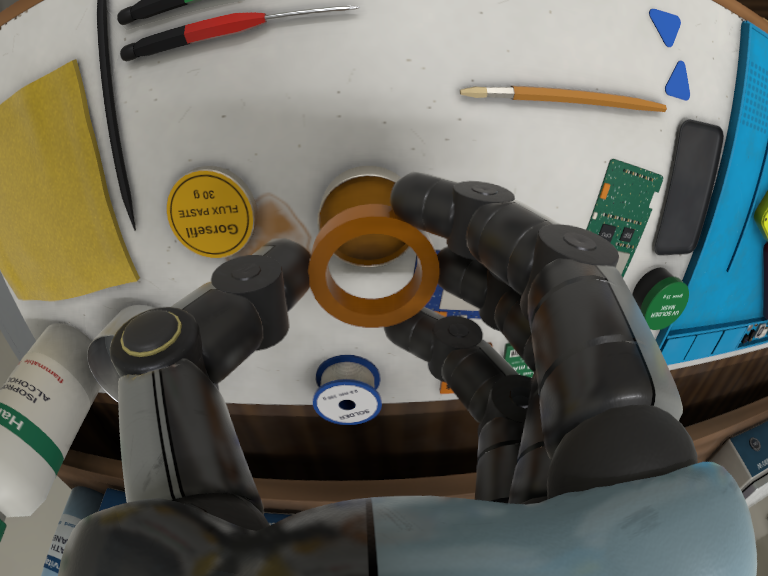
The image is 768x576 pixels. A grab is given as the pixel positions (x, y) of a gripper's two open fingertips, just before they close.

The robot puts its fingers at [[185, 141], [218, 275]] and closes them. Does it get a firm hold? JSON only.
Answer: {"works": true}

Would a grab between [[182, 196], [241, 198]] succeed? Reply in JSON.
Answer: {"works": false, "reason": "too_narrow"}

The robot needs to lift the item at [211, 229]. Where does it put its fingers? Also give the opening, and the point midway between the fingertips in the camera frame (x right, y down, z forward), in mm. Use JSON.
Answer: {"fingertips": [[165, 166], [260, 255]], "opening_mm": 77, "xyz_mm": [-96, -43, 197]}

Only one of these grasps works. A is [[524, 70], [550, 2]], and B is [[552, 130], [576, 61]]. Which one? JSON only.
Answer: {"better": "B", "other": "misses"}

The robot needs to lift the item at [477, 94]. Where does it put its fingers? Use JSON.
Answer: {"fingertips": [[572, 122], [575, 69]]}

